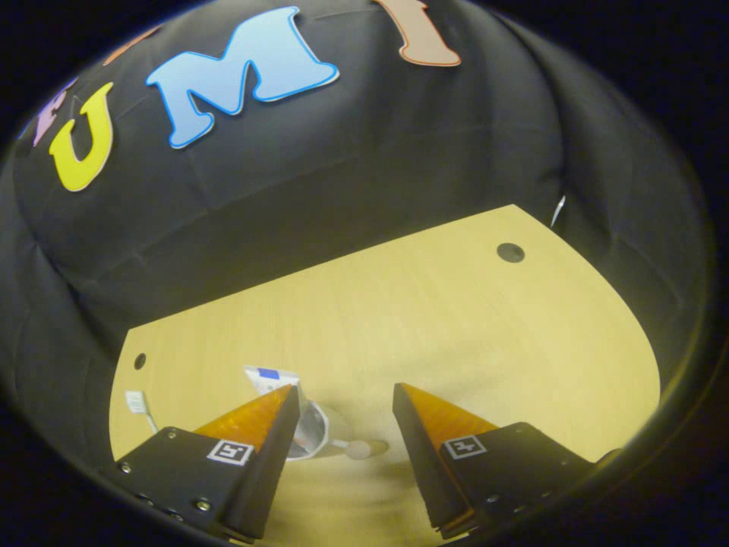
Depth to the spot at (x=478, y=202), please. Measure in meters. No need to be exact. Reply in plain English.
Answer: The spot at (x=478, y=202) sits 0.57 meters from the camera.
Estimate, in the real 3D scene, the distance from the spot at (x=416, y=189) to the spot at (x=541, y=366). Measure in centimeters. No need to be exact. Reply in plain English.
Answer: The Euclidean distance from the spot at (x=416, y=189) to the spot at (x=541, y=366) measures 44 centimeters.
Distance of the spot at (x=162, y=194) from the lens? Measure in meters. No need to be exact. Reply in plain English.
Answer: The camera is separated from the spot at (x=162, y=194) by 0.37 meters.
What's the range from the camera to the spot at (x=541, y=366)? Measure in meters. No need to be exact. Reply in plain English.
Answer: The spot at (x=541, y=366) is at a depth of 0.25 meters.
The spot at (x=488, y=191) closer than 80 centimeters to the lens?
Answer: Yes
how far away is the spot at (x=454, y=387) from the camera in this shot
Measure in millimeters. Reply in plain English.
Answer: From where the picture was taken, the spot at (x=454, y=387) is about 265 millimeters away.
